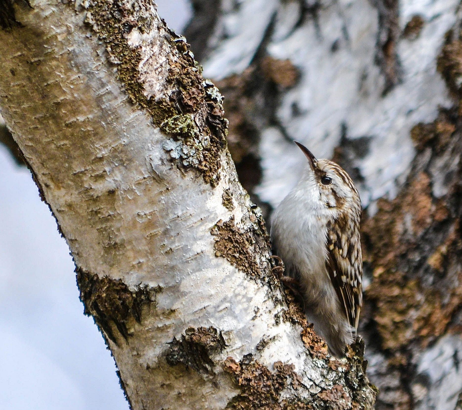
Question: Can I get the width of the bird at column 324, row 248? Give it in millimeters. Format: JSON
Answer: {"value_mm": 45}

